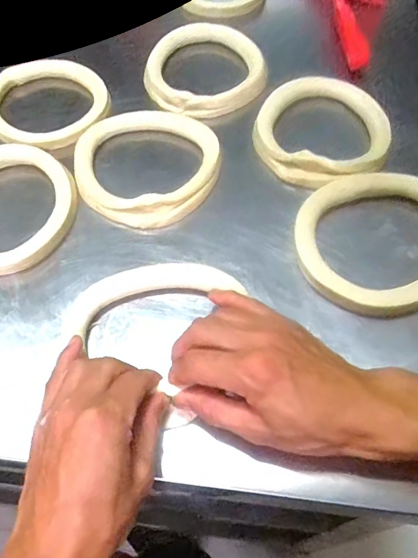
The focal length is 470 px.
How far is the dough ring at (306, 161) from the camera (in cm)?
48.6
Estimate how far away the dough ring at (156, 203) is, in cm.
48.2
